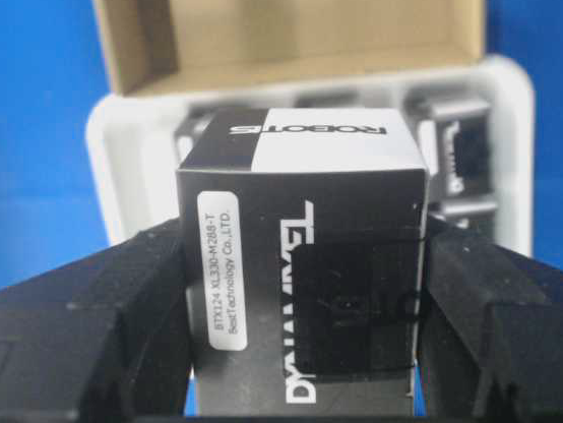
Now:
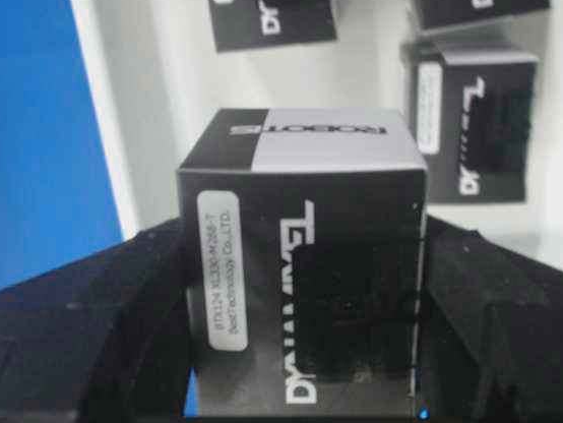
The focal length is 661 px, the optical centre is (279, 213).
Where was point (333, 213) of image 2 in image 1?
moved
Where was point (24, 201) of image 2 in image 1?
hidden
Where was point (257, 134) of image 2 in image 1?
moved
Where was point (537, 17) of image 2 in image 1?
hidden
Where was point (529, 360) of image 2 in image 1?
on the gripper
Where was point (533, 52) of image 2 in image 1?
hidden
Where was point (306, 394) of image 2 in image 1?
moved
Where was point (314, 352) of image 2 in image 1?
moved
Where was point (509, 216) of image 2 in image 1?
hidden
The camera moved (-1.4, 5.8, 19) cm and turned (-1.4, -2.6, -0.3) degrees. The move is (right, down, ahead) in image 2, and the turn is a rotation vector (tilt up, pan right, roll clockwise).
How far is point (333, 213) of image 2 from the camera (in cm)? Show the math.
Same point in image 1: it moved, so can't triangulate
Depth ≈ 12.0 cm
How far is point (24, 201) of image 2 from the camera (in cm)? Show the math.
Same point in image 1: hidden, so can't triangulate
Depth ≈ 34.5 cm
